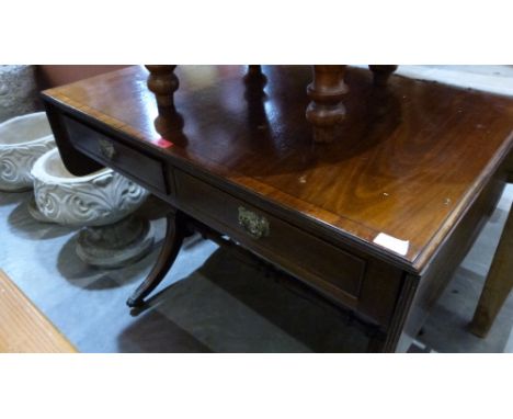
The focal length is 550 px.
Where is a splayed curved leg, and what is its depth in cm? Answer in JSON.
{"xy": [162, 259], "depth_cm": 159.6}
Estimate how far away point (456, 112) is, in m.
1.148
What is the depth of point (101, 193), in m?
1.596
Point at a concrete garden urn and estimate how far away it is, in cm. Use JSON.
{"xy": [93, 211], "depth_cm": 161.5}
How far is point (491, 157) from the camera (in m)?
1.021
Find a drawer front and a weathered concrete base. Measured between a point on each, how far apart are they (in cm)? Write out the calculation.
Drawer front: pixel (274, 238), depth ≈ 100.5 cm
Weathered concrete base: pixel (115, 242), depth ≈ 176.1 cm
Difference in the image plane ≈ 49.0 cm
Depth difference = 176.1 - 100.5 = 75.6 cm
Total distance = √(difference in the image plane² + depth difference²) = √(49.0² + 75.6²) = 90.1 cm
